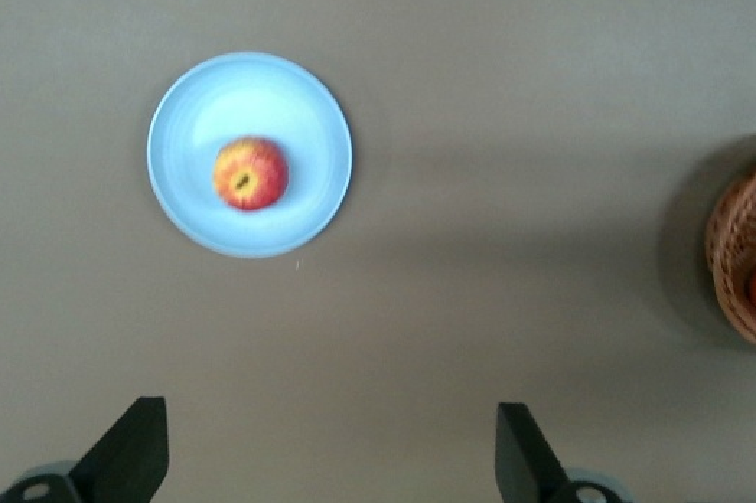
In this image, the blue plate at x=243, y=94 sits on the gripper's left.
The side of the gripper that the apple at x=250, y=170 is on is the left.
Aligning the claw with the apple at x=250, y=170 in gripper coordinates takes 9.9 cm left and 8.0 cm up.
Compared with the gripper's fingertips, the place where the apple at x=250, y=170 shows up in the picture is higher.
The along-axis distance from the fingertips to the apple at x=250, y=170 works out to 36.0 cm.
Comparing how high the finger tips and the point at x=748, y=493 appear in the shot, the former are higher.
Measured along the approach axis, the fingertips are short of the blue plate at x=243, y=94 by 40.2 cm.
